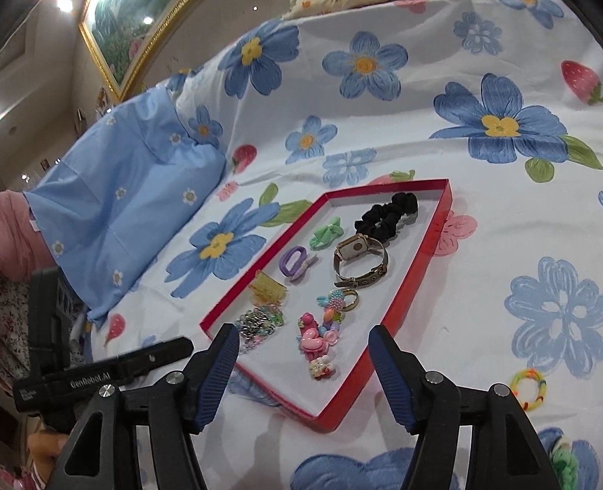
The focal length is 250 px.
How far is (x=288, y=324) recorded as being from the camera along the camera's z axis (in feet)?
0.808

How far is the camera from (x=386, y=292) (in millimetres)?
215

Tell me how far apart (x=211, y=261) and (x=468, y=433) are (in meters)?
0.462

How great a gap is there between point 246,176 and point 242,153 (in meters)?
0.106

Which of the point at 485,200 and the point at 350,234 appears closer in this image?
the point at 485,200

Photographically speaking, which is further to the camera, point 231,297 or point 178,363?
point 231,297

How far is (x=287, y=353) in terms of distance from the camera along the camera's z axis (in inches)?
8.48

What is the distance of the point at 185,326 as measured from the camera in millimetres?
322

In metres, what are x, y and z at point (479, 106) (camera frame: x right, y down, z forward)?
(0.344, -0.280, 0.342)

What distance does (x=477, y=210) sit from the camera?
0.229m

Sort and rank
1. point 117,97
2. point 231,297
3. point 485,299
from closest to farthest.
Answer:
point 485,299 < point 231,297 < point 117,97

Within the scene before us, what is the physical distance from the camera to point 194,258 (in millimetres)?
498

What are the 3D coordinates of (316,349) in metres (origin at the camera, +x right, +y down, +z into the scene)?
(0.012, 0.083, 0.188)

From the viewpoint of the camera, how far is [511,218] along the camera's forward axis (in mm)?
193

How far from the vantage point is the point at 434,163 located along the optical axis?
33.2 centimetres

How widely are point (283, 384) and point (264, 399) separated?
0.84 inches

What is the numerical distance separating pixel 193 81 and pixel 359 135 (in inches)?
25.07

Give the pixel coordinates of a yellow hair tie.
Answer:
(529, 390)

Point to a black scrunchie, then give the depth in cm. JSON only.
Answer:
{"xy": [386, 218], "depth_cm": 27.1}
